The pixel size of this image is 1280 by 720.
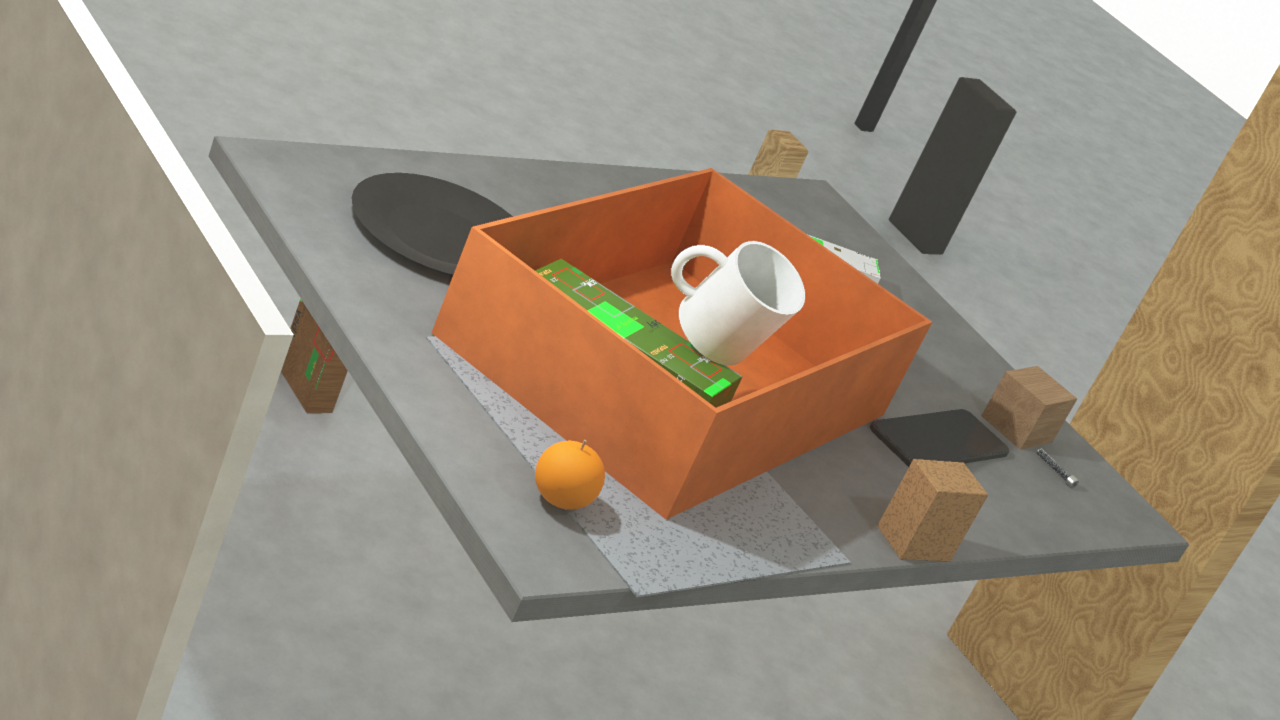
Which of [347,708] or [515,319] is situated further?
[347,708]

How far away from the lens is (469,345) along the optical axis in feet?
6.242

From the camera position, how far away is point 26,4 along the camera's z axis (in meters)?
1.666

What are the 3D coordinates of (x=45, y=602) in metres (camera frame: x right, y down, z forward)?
(-0.475, 0.194, 1.630)

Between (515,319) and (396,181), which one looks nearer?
(515,319)

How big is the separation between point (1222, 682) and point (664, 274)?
192.0 centimetres

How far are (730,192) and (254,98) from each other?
7.279 ft

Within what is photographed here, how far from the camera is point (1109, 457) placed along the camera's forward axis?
3.187m

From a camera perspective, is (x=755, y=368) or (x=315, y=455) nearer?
(x=755, y=368)

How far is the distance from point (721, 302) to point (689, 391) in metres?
0.143

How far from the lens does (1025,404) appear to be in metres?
2.172

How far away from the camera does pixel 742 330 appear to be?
6.188ft

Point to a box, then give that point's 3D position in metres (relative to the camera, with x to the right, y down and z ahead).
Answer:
(932,510), at (0.269, 0.139, 1.880)

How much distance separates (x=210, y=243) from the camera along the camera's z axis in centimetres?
139.0

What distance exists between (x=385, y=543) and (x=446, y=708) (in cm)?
35.2

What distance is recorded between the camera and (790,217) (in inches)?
97.06

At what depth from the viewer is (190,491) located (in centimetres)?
141.3

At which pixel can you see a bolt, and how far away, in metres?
(1059, 469), 2.160 metres

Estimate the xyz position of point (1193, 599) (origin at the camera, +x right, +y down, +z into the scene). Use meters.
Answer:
(0.838, 0.363, 3.090)
